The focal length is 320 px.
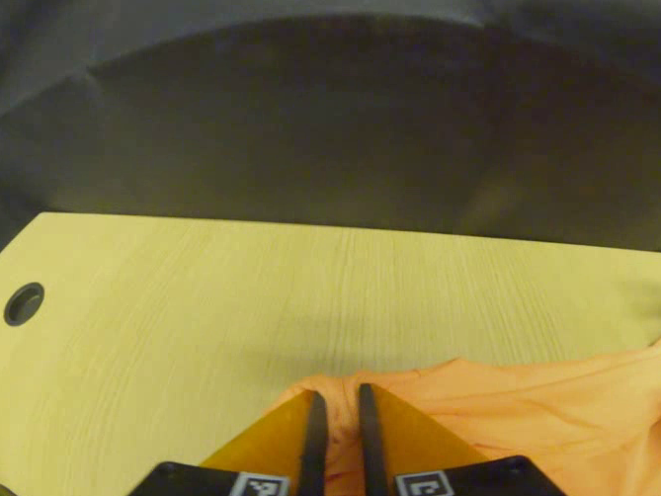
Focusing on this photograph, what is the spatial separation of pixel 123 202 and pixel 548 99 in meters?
0.40

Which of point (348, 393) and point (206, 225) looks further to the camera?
point (206, 225)

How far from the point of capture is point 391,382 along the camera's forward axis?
0.506 feet

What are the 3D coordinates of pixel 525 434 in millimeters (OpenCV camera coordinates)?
(100, 111, 114)

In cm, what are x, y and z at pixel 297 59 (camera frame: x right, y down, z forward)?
(-2.3, -14.1, 17.3)

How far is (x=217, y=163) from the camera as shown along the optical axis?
0.24 meters

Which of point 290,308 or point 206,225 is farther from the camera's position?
point 206,225

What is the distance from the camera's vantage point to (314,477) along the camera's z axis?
6.8cm

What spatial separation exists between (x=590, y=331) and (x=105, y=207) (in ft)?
1.60

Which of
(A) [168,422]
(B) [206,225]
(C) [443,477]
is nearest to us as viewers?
(C) [443,477]

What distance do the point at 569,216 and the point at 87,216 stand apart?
51.9 cm

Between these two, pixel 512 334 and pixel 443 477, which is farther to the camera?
pixel 512 334

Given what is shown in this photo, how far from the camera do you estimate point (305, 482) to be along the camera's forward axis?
0.215ft

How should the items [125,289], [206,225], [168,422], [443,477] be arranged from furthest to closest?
[206,225], [125,289], [168,422], [443,477]

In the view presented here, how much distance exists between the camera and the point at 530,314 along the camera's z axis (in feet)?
0.62

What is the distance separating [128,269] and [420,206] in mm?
255

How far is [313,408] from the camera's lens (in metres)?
0.12

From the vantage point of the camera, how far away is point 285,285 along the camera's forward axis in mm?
220

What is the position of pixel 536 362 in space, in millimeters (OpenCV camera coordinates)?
(131, 83, 159)

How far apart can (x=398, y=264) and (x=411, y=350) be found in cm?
8.1

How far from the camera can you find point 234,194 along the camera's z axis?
263mm

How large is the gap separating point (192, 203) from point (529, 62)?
30.7 centimetres

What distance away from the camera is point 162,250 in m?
0.25
